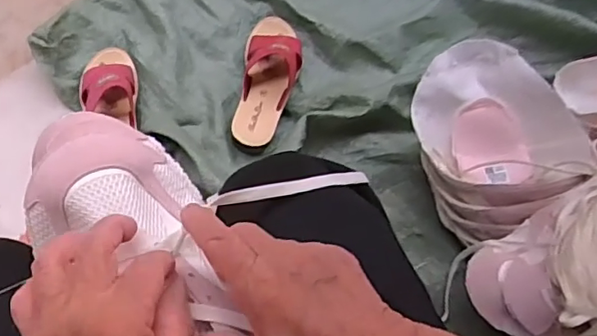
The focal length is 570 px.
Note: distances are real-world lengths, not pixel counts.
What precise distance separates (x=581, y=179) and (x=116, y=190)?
23.62 inches

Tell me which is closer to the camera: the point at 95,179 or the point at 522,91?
the point at 95,179

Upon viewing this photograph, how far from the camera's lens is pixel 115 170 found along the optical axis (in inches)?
13.02

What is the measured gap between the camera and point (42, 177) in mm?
327

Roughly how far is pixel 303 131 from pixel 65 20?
40.2 cm

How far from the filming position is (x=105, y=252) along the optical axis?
0.885 ft

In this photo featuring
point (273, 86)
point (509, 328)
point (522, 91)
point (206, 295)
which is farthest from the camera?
point (273, 86)

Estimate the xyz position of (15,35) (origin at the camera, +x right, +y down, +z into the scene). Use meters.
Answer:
(-0.456, -0.216, 0.851)

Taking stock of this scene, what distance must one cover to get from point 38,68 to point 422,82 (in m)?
0.561

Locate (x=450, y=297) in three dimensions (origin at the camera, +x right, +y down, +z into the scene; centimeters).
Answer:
(19.7, 17.6, 81.3)

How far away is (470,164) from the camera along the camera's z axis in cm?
81.3

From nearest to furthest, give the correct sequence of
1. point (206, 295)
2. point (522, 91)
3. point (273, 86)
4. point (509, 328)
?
point (206, 295) → point (509, 328) → point (522, 91) → point (273, 86)

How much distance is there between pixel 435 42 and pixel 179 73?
41.2 centimetres

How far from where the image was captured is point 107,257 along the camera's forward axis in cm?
27.0

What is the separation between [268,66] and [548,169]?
1.334 feet

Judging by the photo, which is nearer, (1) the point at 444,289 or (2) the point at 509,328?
(2) the point at 509,328

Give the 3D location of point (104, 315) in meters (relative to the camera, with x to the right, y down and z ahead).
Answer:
(-0.086, 0.066, 0.240)

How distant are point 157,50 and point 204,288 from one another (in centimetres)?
62.1

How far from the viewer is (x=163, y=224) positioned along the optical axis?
0.346 m

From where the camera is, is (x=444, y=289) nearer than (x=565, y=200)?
No

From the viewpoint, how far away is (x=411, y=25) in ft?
3.124

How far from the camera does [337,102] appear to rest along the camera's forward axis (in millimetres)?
857

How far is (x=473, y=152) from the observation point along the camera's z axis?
811 millimetres
